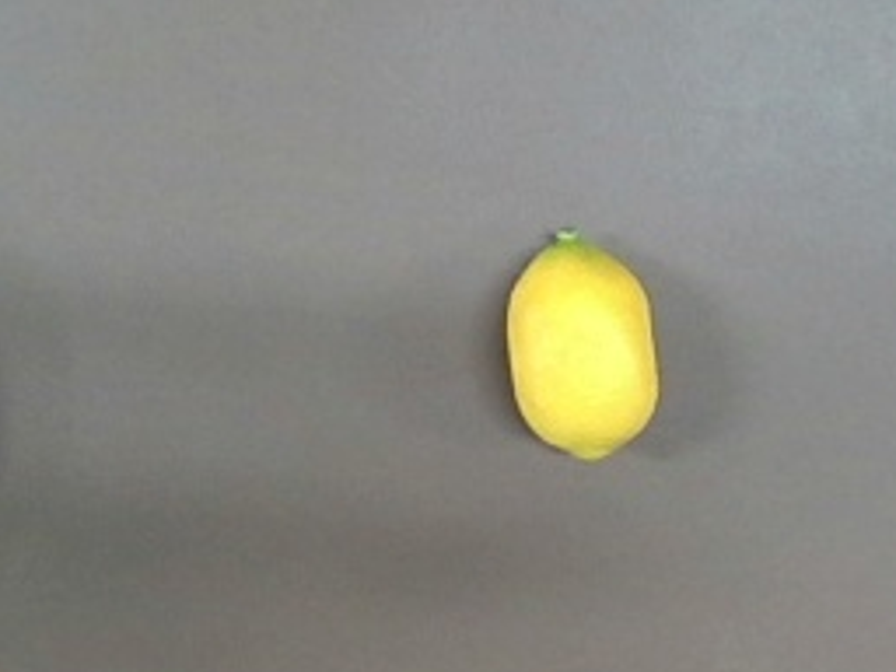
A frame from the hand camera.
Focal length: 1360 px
1. I need the length of the yellow lemon at (579, 323). In cm, please.
Around 9.3cm
2. i wonder if the yellow lemon at (579, 323) is wider than 10cm
Nope
3. Estimate the distance from the camera to the yellow lemon at (579, 323). In cm, please.
Around 52.3cm
